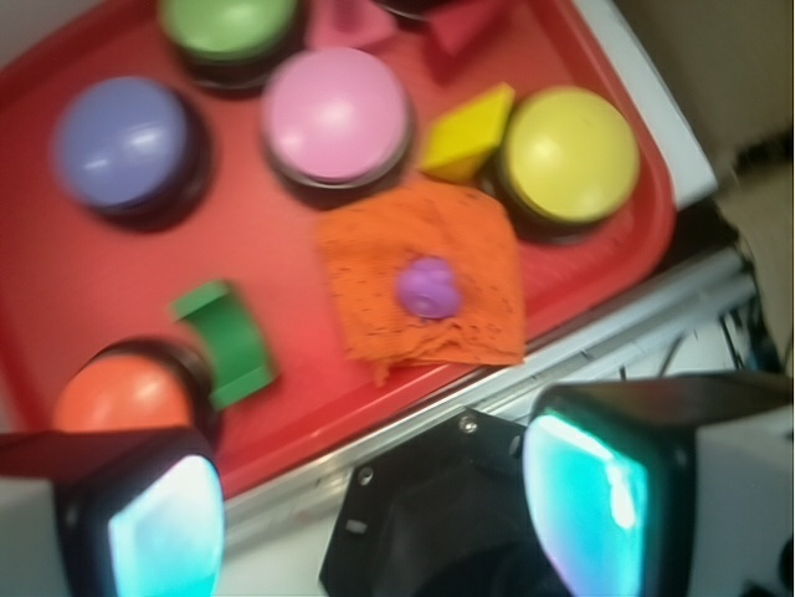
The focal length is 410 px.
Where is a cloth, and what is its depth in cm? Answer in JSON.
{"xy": [367, 249], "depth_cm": 21.4}
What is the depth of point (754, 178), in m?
0.24
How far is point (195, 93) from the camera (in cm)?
23.8
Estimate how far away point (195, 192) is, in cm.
22.9
